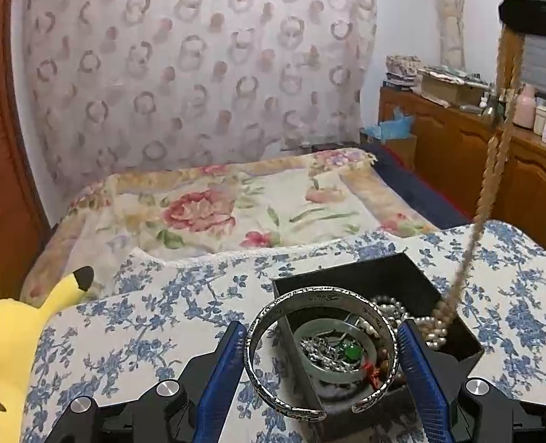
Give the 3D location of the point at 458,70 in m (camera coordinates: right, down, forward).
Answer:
(1.102, -0.977, 1.551)

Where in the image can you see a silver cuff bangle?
(273, 308)

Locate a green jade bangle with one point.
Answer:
(311,364)

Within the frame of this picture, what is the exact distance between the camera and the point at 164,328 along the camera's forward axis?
29.1 centimetres

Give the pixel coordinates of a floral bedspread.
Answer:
(232, 206)

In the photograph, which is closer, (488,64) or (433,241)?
(433,241)

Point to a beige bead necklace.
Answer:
(490,175)

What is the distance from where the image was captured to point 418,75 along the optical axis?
68.41 inches

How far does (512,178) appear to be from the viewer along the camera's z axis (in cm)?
114.8

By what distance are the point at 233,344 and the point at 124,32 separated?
204.1 centimetres

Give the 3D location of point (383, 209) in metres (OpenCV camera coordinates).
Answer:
(0.367, -0.043, 1.004)

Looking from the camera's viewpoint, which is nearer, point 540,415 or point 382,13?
point 540,415

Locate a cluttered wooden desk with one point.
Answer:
(529, 155)

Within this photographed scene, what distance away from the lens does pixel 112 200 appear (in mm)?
1111

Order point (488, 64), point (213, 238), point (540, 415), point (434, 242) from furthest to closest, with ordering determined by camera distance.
1. point (488, 64)
2. point (213, 238)
3. point (434, 242)
4. point (540, 415)

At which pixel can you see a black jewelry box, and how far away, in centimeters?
[462,339], 19.6 centimeters

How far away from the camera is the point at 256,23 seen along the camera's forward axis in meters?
1.68

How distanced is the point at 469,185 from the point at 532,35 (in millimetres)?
1649

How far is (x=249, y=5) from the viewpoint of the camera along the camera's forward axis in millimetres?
1614

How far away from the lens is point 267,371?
9.62 inches

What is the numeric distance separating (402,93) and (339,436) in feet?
6.96

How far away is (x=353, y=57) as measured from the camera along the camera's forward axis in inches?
74.30

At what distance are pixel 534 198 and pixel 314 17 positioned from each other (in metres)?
1.66
